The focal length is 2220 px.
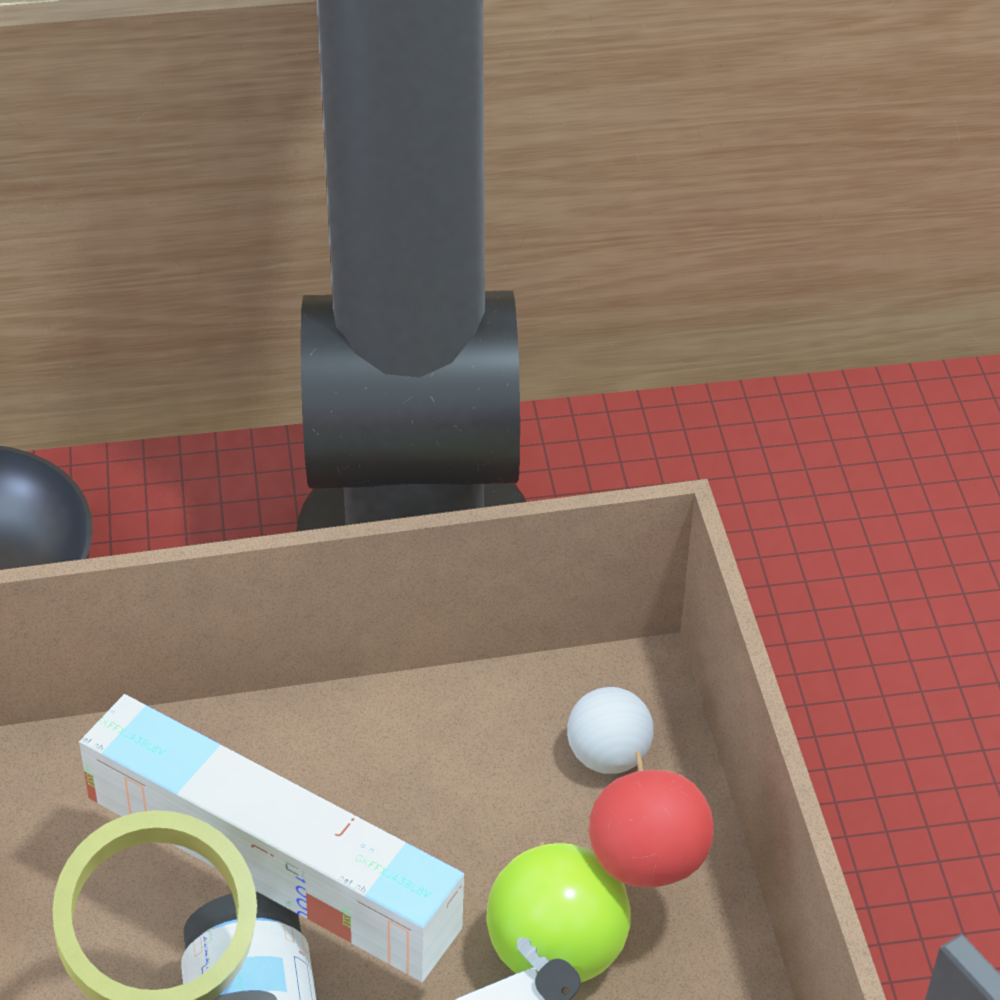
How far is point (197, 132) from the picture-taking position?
1.279 m

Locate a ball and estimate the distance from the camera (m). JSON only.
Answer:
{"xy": [610, 730], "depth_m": 1.186}

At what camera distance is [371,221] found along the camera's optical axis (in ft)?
3.666

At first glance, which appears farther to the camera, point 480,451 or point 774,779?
point 480,451

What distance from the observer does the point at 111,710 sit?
111.1cm

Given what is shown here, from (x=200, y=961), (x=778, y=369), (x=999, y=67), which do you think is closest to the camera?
(x=200, y=961)

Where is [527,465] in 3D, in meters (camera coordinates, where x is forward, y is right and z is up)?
(1.383, 0.017, 0.021)

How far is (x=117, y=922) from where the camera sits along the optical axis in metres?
1.151

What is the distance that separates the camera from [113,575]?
1.166 meters

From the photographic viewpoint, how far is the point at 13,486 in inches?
52.66

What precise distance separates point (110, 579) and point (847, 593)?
43.5 centimetres

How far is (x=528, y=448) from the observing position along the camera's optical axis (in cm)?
139.3

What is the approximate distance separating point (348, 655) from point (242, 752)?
80 mm

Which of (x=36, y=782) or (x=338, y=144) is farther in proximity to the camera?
(x=36, y=782)

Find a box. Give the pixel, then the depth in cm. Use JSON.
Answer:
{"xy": [281, 836], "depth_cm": 106.1}

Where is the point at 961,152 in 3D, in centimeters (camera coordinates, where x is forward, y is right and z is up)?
(137.6, 28.5, 21.5)

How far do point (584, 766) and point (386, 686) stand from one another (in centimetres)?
12.4

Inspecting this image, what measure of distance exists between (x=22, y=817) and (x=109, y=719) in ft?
0.407

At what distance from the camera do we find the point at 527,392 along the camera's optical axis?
1470 millimetres
